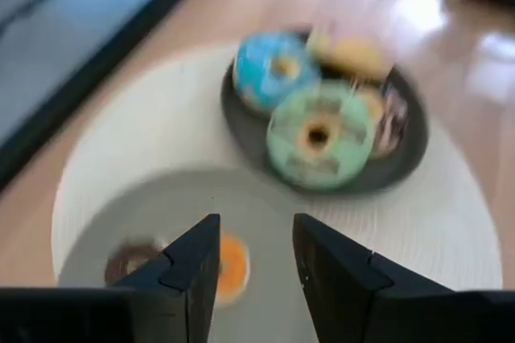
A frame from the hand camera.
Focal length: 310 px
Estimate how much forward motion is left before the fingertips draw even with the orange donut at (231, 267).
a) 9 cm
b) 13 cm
a
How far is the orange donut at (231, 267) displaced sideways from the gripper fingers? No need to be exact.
Left: 1 cm
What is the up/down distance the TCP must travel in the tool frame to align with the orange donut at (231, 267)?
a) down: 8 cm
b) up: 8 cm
a
